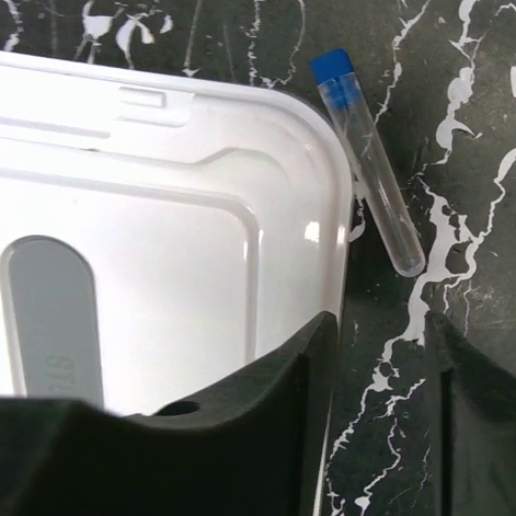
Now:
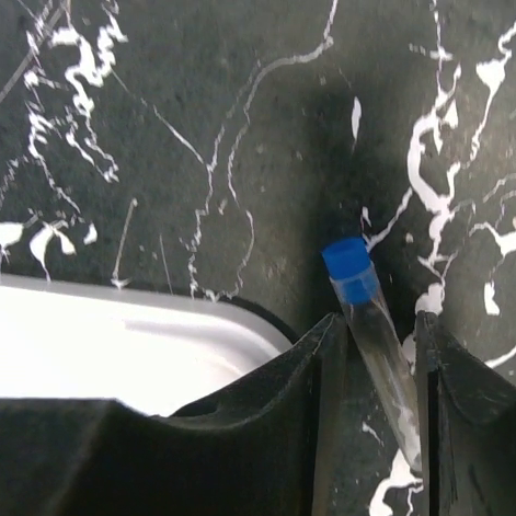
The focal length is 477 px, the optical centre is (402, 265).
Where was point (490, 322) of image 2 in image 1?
out of view
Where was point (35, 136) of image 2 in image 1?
out of view
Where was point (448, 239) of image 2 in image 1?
[476, 20]
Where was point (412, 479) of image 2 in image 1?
[447, 273]
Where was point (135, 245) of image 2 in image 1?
[203, 34]
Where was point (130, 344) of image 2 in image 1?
[201, 114]
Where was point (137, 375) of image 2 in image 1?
[206, 145]
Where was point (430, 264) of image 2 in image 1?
[460, 46]
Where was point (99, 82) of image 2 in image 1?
out of view
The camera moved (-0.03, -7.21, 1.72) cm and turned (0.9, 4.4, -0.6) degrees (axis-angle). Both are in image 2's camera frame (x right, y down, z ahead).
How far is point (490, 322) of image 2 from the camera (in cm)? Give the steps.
Same point in image 1: out of view, so can't triangulate
Depth by eye ≈ 15.5 cm
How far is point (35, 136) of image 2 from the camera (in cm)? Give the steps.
Same point in image 1: out of view, so can't triangulate
Depth by eye ≈ 13.0 cm
